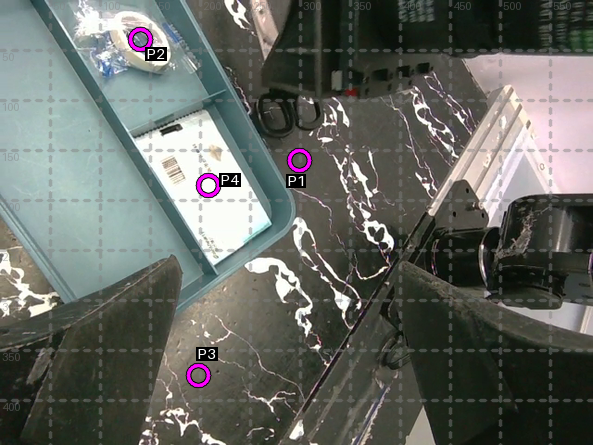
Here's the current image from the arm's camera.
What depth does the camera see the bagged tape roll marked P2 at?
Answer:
23.0 cm
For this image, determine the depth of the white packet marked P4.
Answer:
25.6 cm
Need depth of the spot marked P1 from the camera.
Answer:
30.9 cm
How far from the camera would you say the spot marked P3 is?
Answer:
24.8 cm
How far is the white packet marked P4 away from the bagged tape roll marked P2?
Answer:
10.2 cm
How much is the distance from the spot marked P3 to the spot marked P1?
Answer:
18.3 cm
